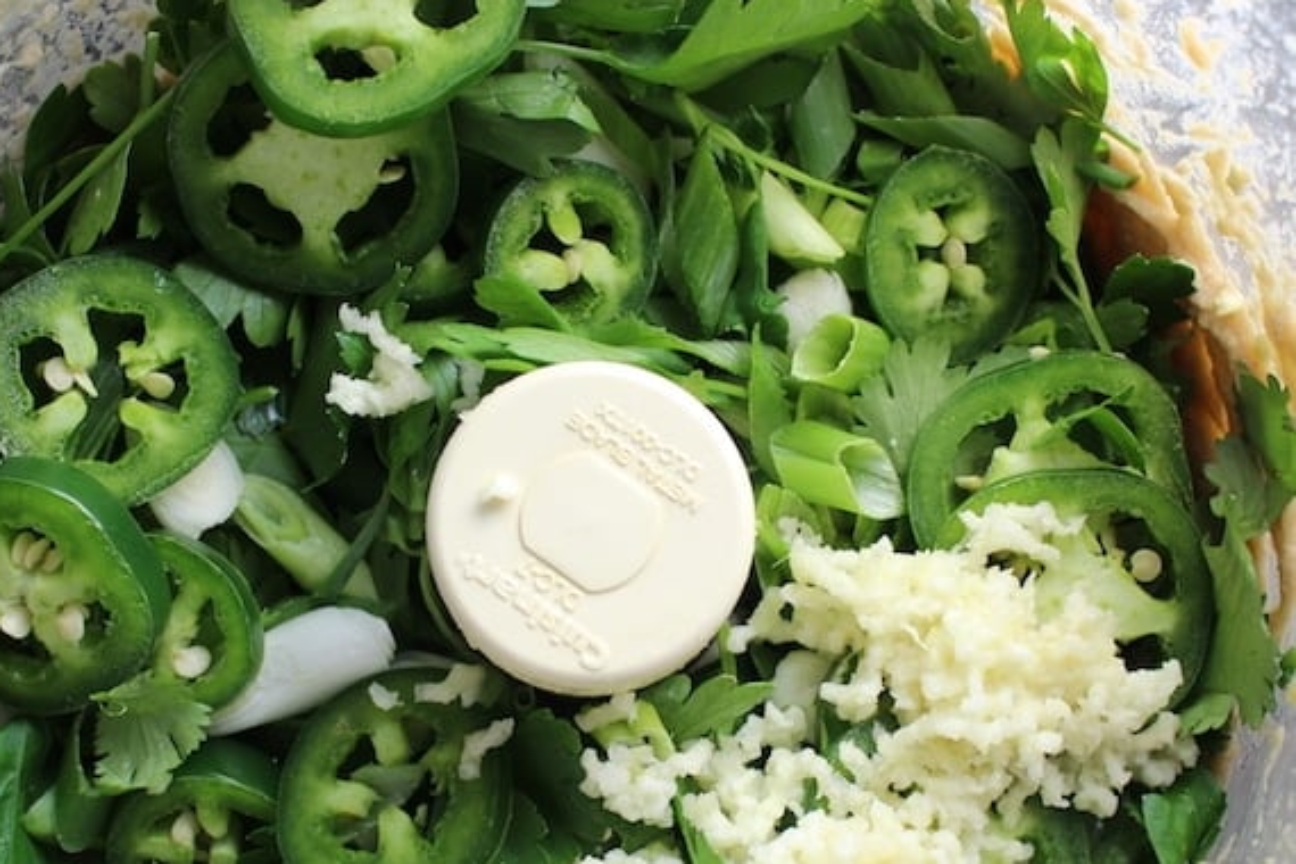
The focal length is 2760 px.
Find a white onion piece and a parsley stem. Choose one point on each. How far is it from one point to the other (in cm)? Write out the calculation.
White onion piece: pixel (308, 665), depth ≈ 34.3 cm
Parsley stem: pixel (69, 189), depth ≈ 34.4 cm
Difference across the image ≈ 6.6 cm
Depth difference = 34.4 − 34.3 = 0.1 cm
Total distance = √(difference across the image² + depth difference²) = √(6.6² + 0.1²) = 6.6 cm
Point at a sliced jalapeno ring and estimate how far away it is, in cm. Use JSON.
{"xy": [374, 5], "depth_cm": 33.5}
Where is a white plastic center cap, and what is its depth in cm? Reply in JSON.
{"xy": [590, 526], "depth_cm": 33.9}
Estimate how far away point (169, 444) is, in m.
0.338
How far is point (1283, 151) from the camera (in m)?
0.352
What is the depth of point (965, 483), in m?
0.350
